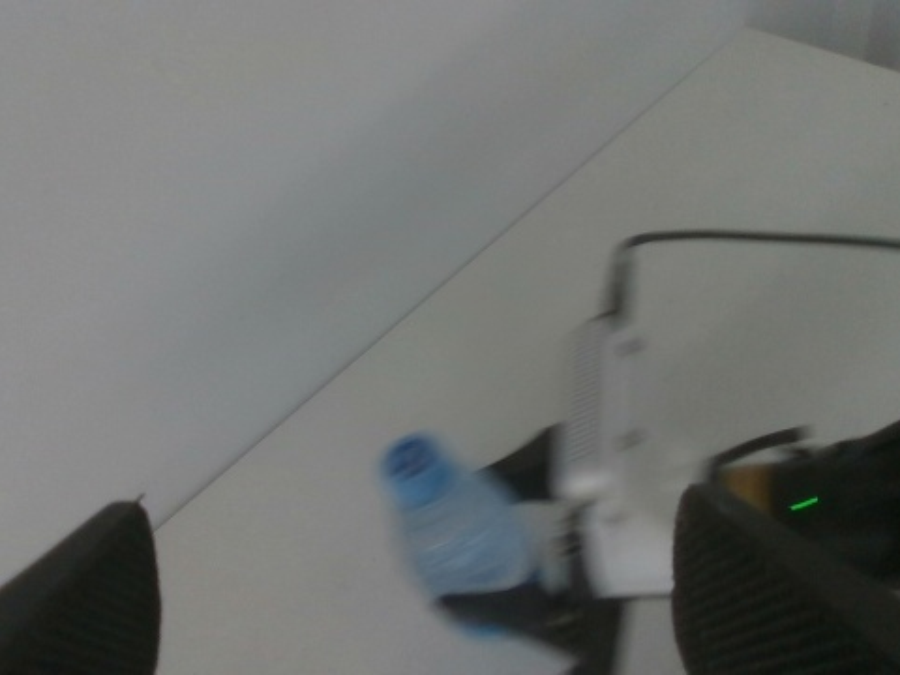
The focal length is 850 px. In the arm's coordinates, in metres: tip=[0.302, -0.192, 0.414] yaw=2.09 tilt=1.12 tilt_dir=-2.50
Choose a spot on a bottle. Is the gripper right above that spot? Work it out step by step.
Bottle: at (456, 535)
Where the gripper would land: below the picture
Gap right in the picture ≈ -0.036 m
Gap up in the picture ≈ 0.118 m
Picture right, in the arm's axes = (cos(yaw), sin(yaw)) = (cos(2.09), sin(2.09)) = (-0.496, 0.868)
Picture up, in the arm's axes = (-sin(yaw), cos(yaw)) = (-0.868, -0.496)
Move = gap right · picture right + gap up · picture up = -0.036 · (-0.496, 0.868) + 0.118 · (-0.868, -0.496) = (-0.085, -0.090) m
Goal = tip + move = (0.302, -0.192) + (-0.085, -0.090) = (0.217, -0.282) m
Length of the move = √((-0.085)² + (-0.090)²) = 0.124 m
Lined up (within 0.02 m)? 0.124 ≥ 0.02, so no
